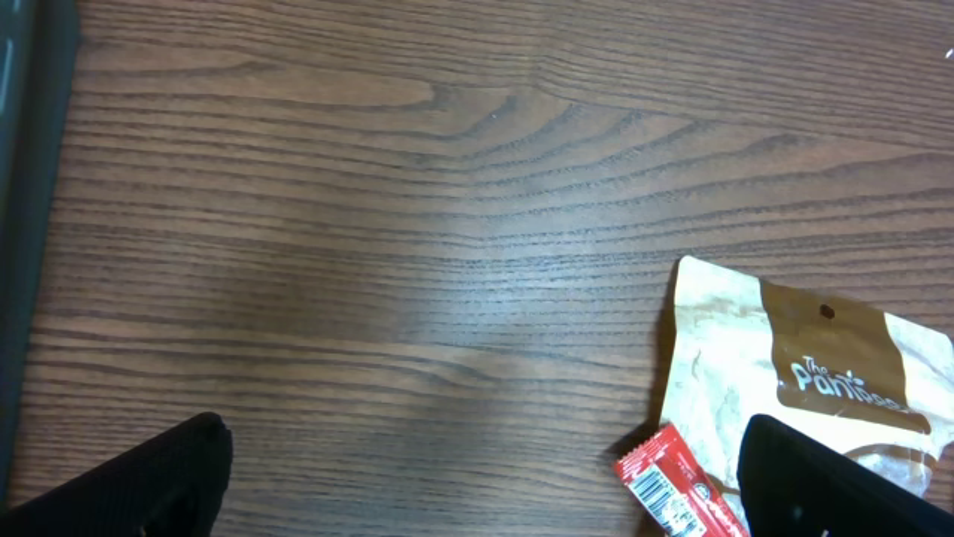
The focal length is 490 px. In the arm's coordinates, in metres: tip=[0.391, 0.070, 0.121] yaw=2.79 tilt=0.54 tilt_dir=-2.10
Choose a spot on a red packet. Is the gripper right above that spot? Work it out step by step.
Red packet: pixel (661, 472)
Spot straight below the gripper: (447, 365)
Error right in the picture ≈ 0.094 m
Error up in the picture ≈ -0.045 m
Picture right, in the arm's axes = (cos(yaw), sin(yaw)) = (cos(2.79), sin(2.79)) = (-0.939, 0.344)
Picture up, in the arm's axes = (-sin(yaw), cos(yaw)) = (-0.344, -0.939)
Move = error right · picture right + error up · picture up = 0.094 · (-0.939, 0.344) + (-0.045) · (-0.344, -0.939) = (-0.073, 0.075) m
Goal = tip + move = (0.391, 0.070) + (-0.073, 0.075) = (0.318, 0.145) m
Distance to move = √((-0.073)² + 0.075²) = 0.105 m
Lined up (within 0.02 m)? 0.105 ≥ 0.02, so no
